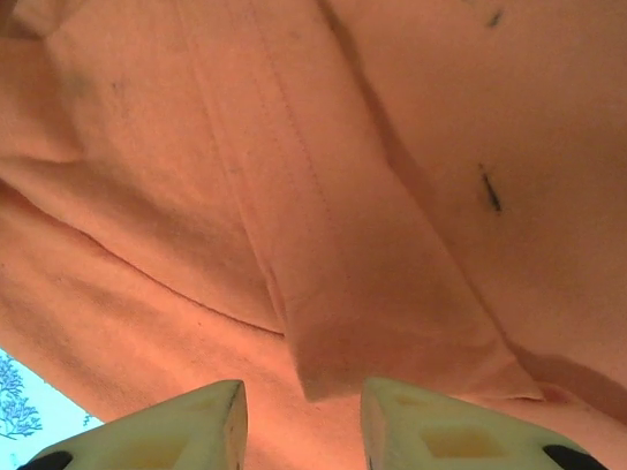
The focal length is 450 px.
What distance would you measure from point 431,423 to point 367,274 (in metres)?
0.066

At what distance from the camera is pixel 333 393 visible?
132 millimetres

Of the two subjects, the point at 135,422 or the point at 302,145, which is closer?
the point at 135,422

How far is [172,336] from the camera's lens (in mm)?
146

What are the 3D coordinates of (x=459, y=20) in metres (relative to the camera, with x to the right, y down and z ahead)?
(0.041, -0.060, 0.125)

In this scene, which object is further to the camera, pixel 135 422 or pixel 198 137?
pixel 198 137

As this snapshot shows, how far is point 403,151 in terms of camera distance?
0.131 m

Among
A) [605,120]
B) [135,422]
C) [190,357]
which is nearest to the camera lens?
[135,422]

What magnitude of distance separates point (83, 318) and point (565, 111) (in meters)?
0.162

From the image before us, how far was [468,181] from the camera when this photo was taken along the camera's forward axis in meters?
0.129

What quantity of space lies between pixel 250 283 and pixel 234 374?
0.098ft

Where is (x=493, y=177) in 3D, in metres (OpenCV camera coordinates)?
(0.051, -0.016, 0.128)

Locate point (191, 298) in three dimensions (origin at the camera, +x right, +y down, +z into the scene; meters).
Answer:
(-0.039, 0.020, 0.143)

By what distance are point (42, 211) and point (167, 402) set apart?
10.3 cm

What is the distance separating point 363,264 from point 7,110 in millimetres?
124

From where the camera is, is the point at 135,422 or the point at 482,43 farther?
the point at 482,43

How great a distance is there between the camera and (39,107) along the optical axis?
0.465ft

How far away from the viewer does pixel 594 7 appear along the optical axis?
4.76 inches

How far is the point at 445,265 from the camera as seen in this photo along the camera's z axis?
5.18 inches

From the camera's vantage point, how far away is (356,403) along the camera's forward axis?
0.454 ft

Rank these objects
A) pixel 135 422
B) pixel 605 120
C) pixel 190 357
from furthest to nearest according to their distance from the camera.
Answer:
1. pixel 190 357
2. pixel 605 120
3. pixel 135 422

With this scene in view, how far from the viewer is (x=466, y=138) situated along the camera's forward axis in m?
0.128
